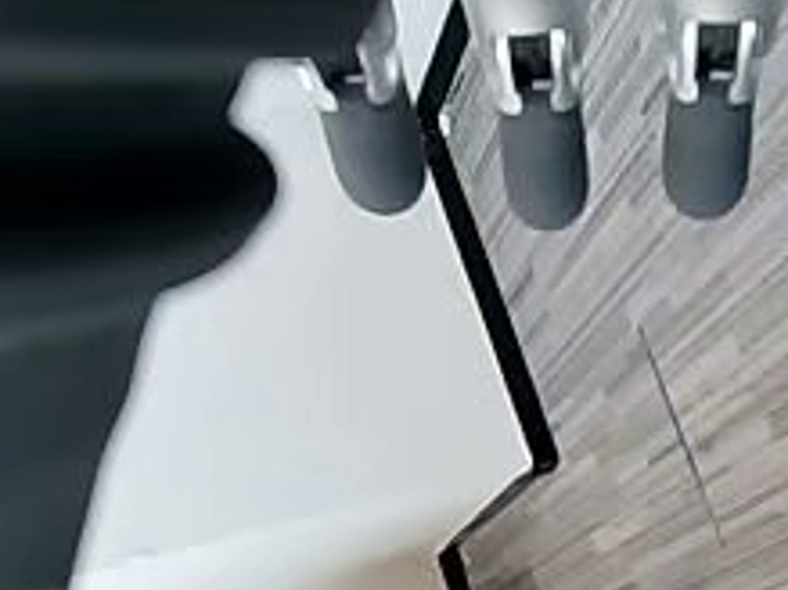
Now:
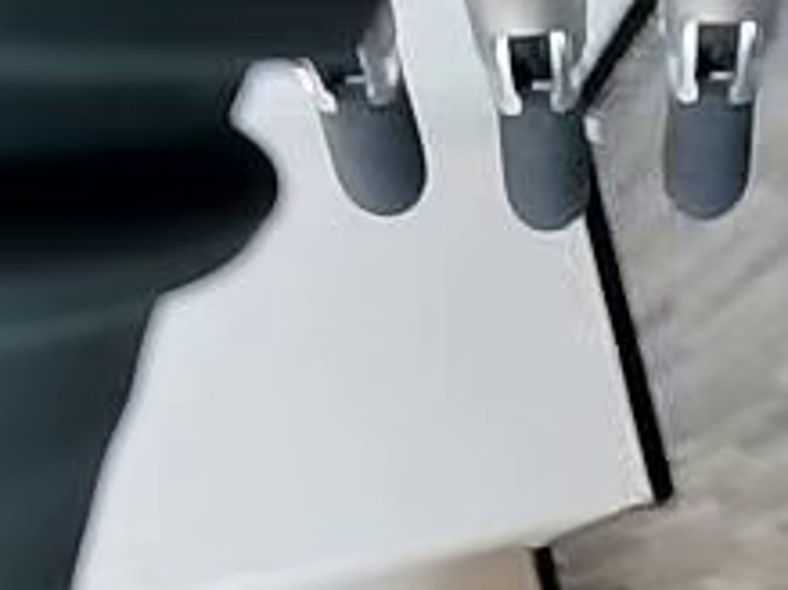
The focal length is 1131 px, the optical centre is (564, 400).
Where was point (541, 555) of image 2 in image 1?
[448, 559]
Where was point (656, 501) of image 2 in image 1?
[541, 469]
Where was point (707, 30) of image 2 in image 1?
on the gripper
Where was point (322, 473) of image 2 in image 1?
[211, 467]
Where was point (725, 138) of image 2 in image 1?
on the gripper
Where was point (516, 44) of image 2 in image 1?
on the gripper
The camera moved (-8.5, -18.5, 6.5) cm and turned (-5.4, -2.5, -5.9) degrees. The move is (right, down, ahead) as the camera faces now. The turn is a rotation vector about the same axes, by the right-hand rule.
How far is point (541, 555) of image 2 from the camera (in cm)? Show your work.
Match in image 1: (448, 559)
Lens distortion: small
Corrected for the turn = (448, 559) rotated by (5.4, 2.5, 5.9) degrees = (488, 441)
Shift in y = 441 - 555 = -114 px
Pixels from centre = 441 - 400 = 41 px
Depth = (focal length * move down - pixels from centre * move ahead) / shift = (1131 * (-18.5) - 41 * 6.5) / (-114) = (-20923.5 - 266.5) / (-114) = -21190 / (-114) = 185.9 cm
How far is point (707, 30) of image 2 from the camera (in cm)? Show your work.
Match in image 1: it moves with the camera, so can't triangulate
Depth by eye ~ 14.8 cm
